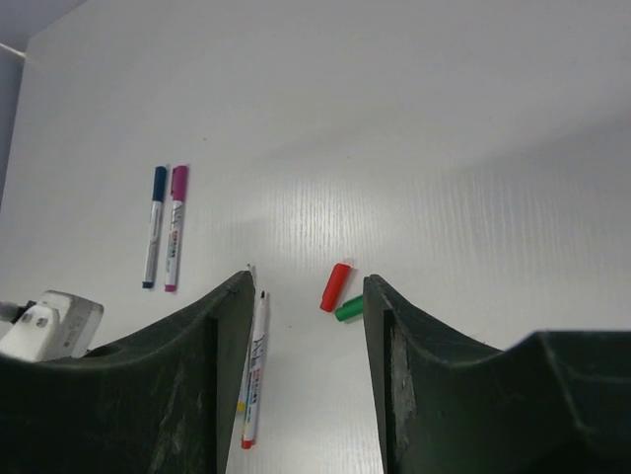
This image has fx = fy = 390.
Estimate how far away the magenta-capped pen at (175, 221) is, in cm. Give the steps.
Actual size ≈ 14.0 cm
Opposite edges: (169, 292), (181, 166)
Size in the image = √((181 − 169)² + (292 − 166)²) = 127 px
Distance from the camera = focal length × actual size ÷ size in the image = 390 × 14.0 ÷ 127 = 43.0 cm
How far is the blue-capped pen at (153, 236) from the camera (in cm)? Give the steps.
Actual size ≈ 13.9 cm
Opposite edges: (148, 287), (161, 166)
Size in the image = √((161 − 148)² + (287 − 166)²) = 122 px
Distance from the camera = focal length × actual size ÷ size in the image = 390 × 13.9 ÷ 122 = 44.4 cm
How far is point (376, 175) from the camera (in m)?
0.326
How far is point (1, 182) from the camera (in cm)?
68.6
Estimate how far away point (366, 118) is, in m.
0.340
